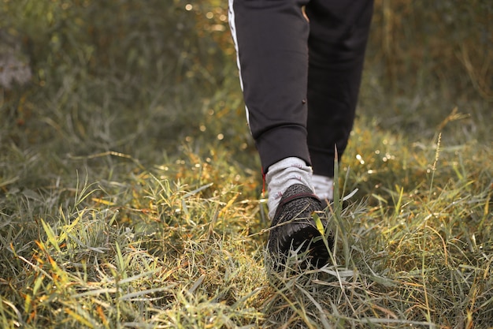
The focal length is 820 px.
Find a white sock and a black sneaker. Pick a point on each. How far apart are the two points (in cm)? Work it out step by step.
White sock: pixel (286, 179), depth ≈ 138.7 cm
Black sneaker: pixel (298, 226), depth ≈ 132.3 cm
Gap across the image ≈ 7.7 cm
Depth gap = 138.7 − 132.3 = 6.4 cm
Total distance = √(gap across the image² + depth gap²) = √(7.7² + 6.4²) = 10.0 cm
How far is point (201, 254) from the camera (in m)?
1.410
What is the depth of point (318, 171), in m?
1.714
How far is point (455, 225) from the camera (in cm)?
157.1
